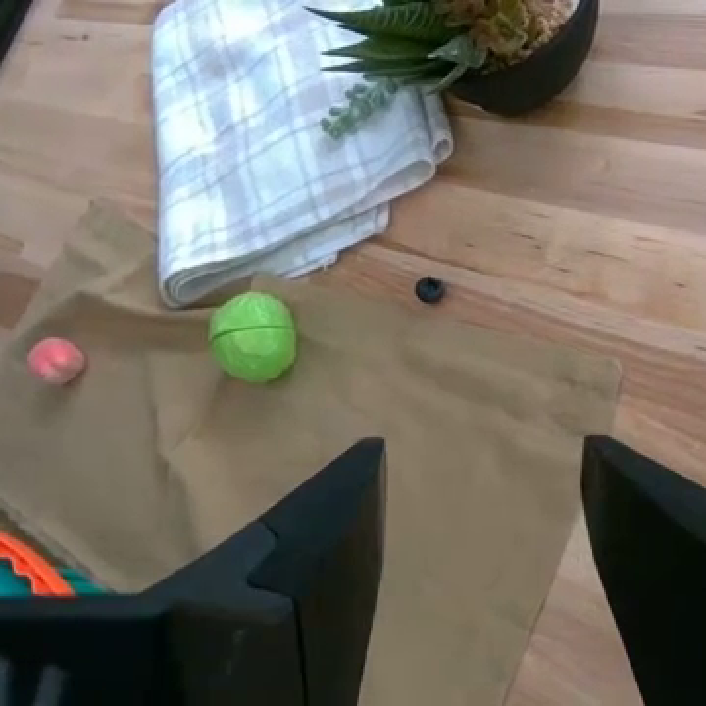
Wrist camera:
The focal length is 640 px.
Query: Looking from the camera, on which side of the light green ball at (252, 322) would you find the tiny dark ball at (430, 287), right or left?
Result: right
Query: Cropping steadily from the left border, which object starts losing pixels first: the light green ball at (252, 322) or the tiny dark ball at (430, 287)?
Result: the light green ball
